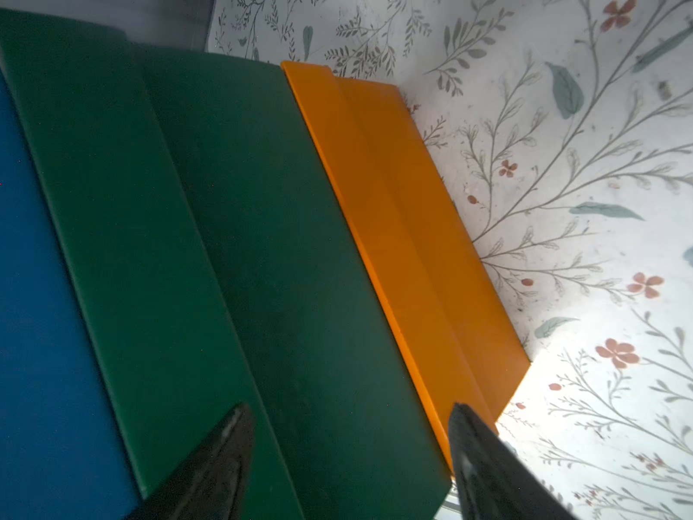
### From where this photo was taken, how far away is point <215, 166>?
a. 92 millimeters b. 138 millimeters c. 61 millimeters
b.

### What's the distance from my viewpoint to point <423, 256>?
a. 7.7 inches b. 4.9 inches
a.

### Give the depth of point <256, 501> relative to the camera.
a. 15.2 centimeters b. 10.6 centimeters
b.

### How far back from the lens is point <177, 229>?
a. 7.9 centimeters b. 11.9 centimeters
b.

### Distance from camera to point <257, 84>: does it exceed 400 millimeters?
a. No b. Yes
a.

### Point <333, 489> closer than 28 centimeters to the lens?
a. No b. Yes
b.

